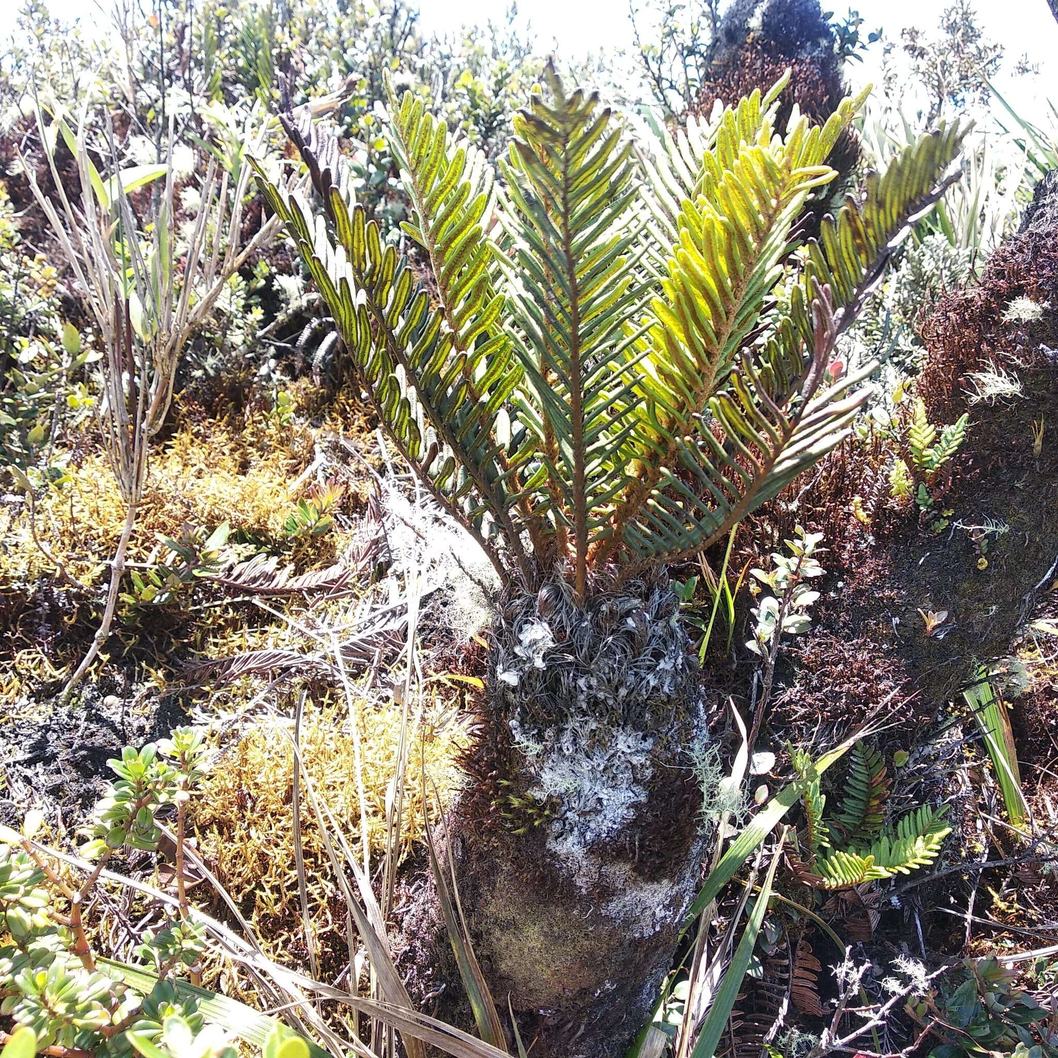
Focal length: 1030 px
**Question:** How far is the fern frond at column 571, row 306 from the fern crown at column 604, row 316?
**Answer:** 3 centimeters

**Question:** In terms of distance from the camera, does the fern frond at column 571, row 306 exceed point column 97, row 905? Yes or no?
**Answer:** no

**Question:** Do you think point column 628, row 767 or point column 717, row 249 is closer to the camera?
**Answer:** point column 717, row 249

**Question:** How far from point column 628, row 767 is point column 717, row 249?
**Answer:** 38 centimeters

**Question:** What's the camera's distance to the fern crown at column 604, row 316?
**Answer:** 66 centimeters

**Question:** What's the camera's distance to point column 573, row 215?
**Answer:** 61 centimeters

